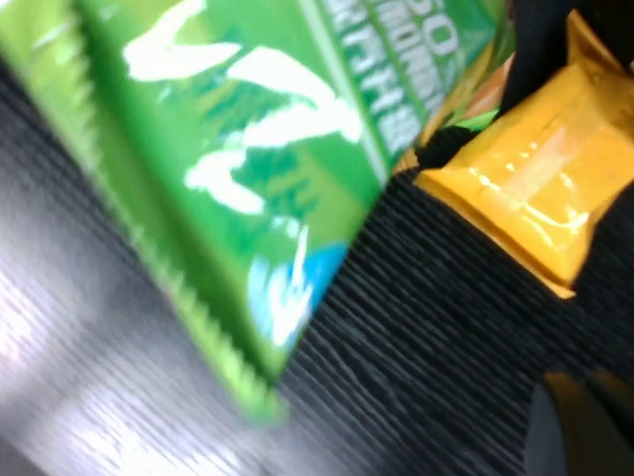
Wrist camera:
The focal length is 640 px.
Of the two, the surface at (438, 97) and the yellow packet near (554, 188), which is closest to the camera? surface at (438, 97)
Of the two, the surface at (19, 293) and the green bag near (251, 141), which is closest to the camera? green bag near (251, 141)
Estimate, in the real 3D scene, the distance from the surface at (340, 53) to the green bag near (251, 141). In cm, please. 1.9
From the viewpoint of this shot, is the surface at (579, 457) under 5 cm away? no
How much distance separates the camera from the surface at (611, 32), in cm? 23.4
